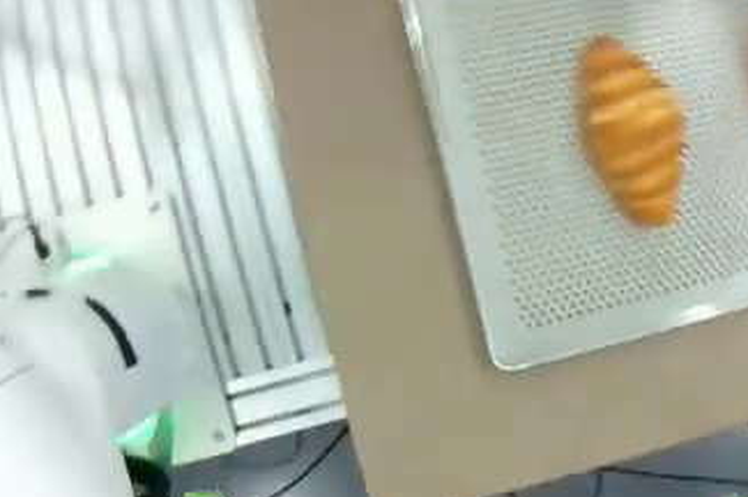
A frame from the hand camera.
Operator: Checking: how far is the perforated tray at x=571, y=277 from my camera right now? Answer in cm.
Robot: Roughly 62.2 cm.
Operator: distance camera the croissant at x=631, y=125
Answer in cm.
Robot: Roughly 57.9 cm.
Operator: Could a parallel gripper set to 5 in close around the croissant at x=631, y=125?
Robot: Yep.
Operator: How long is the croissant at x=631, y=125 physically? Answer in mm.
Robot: Roughly 123 mm.
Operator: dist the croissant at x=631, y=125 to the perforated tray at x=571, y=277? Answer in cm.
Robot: Roughly 12.3 cm.
